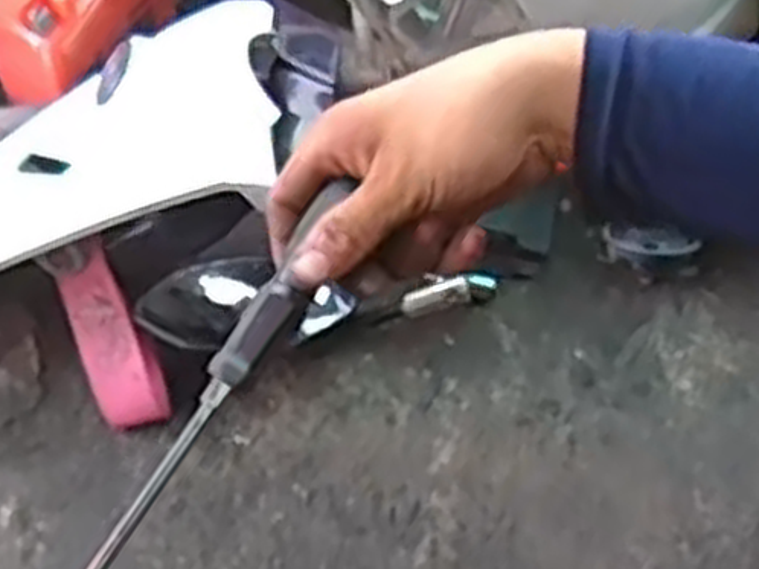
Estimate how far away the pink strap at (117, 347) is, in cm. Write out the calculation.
Opposite edges: (79, 243), (140, 428)
Physical size ~ 12.0 cm
Size in pixels = sqrt((140 - 79)**2 + (428 - 243)**2) = 195 px
Focal length ~ 1180 px
Depth = focal length * physical size / size in pixels = 1180 * 12.0 / 195 = 72.6 cm
